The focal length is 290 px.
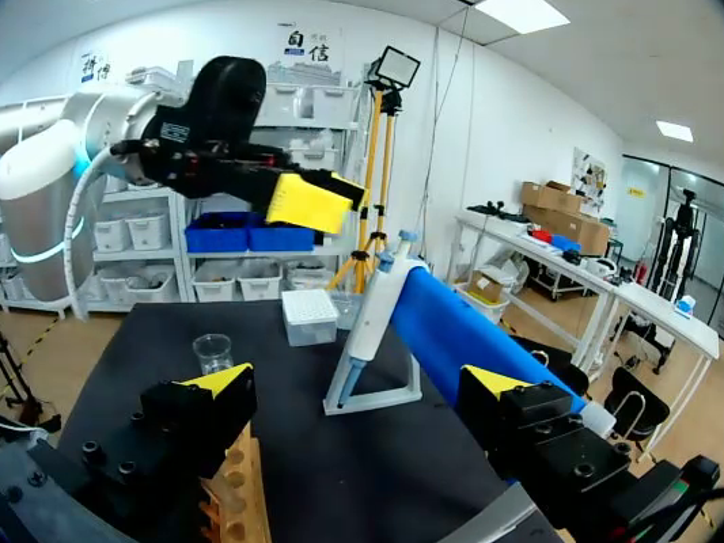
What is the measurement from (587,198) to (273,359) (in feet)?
15.505

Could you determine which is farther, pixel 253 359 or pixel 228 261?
pixel 228 261

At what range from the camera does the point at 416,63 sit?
4.499ft

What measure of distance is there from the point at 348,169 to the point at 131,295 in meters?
1.837

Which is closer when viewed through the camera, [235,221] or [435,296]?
[435,296]

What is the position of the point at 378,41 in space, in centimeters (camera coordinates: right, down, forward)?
(14.7, -199.3, 189.4)

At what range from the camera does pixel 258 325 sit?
2.041ft

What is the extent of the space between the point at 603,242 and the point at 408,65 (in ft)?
9.567

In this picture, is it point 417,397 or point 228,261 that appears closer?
point 417,397

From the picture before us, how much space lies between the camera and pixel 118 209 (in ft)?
5.506

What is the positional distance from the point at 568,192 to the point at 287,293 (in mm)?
3951

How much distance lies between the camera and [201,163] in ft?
0.531

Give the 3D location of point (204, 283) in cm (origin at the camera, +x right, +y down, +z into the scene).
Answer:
(-104.8, 7.9, 170.6)

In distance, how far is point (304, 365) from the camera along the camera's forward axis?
1.688ft

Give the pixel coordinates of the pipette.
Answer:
[371,307]

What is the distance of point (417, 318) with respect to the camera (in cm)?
25.9

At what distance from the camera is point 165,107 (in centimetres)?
15.9

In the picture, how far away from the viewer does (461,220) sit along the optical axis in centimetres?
236.9
